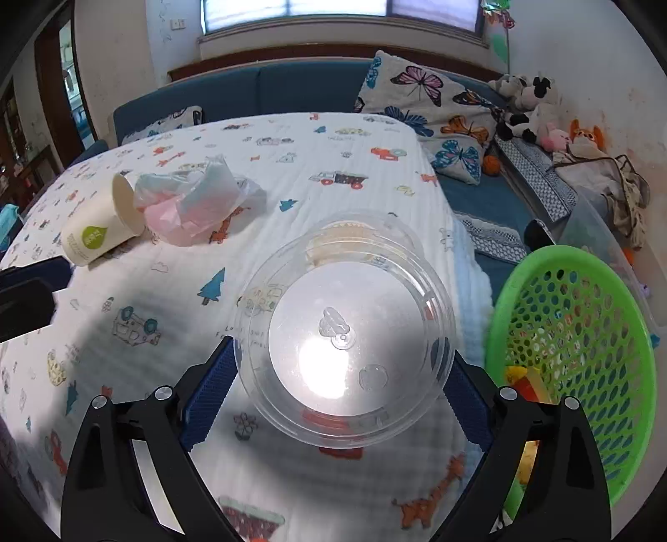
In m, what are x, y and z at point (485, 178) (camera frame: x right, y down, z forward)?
(0.592, -0.360, 0.851)

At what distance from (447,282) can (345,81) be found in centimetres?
107.7

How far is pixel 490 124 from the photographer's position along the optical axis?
0.807 metres

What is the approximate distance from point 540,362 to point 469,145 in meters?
0.848

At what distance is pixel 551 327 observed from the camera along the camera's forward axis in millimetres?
242

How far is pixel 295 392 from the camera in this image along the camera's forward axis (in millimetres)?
101

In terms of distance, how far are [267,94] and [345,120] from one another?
2.827 feet

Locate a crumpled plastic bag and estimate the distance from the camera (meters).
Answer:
(195, 204), 0.163 meters

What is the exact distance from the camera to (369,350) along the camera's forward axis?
0.347 ft

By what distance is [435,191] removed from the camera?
9.30 inches

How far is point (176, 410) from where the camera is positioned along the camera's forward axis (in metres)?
0.062

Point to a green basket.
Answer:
(579, 355)

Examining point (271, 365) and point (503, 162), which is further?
point (503, 162)

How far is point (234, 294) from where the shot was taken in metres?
0.161

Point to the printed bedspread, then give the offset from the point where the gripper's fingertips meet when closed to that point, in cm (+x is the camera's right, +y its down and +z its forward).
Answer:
(325,138), offset (-1.5, -21.3, 18.7)

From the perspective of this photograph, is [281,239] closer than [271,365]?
No

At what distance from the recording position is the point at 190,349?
0.441ft

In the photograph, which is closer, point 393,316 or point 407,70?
point 393,316

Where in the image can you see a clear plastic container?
[345, 333]

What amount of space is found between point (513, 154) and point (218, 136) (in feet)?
3.416

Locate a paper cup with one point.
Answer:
[97, 222]

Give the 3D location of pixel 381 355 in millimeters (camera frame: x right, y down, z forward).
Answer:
(19, 37, 104)
